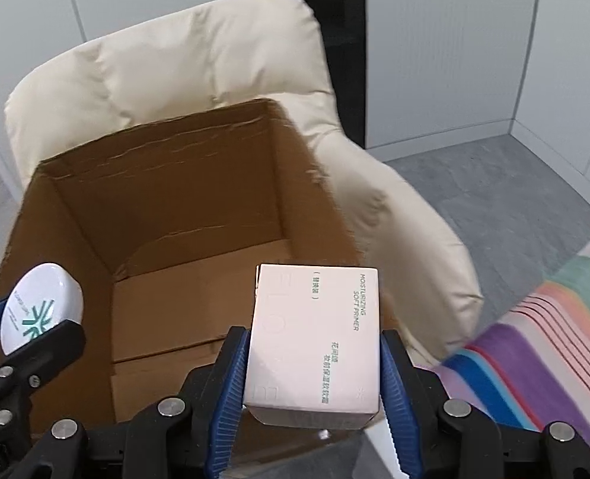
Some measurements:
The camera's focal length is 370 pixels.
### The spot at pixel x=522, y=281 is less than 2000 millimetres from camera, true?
yes

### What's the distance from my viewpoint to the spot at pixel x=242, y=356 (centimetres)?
10.7

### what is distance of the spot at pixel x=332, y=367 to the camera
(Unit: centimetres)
10.6

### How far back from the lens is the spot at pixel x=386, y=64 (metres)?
1.049

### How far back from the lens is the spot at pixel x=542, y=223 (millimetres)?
1063

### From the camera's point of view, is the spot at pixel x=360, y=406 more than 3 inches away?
yes

